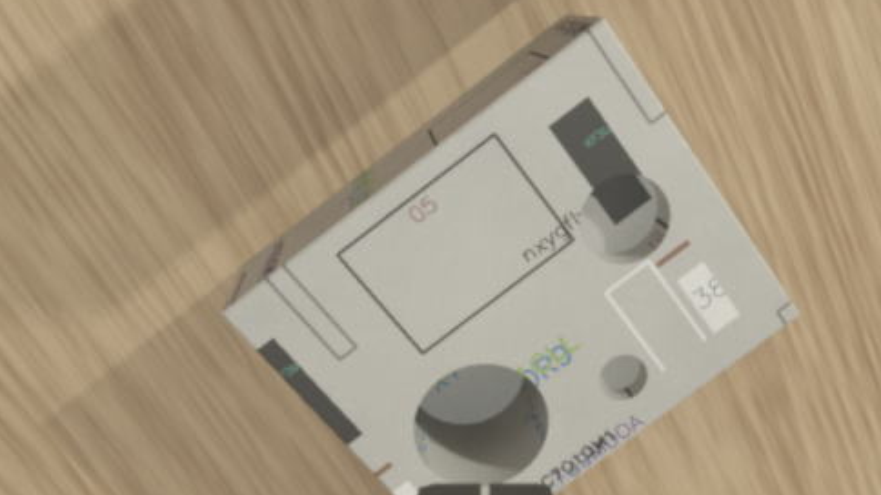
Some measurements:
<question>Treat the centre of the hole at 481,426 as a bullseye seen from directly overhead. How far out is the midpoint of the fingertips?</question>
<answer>0.023 metres</answer>
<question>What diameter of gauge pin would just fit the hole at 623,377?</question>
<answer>0.009 metres</answer>
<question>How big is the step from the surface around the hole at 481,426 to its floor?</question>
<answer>0.024 metres</answer>
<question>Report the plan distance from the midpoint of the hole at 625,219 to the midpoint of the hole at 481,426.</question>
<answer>0.044 metres</answer>
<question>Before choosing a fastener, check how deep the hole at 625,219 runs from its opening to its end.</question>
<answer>0.007 metres</answer>
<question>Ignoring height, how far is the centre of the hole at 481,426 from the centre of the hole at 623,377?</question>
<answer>0.026 metres</answer>
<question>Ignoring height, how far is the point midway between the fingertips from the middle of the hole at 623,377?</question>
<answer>0.035 metres</answer>
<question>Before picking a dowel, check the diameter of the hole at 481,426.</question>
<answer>0.024 metres</answer>
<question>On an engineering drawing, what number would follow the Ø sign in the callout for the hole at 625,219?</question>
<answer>0.016 metres</answer>
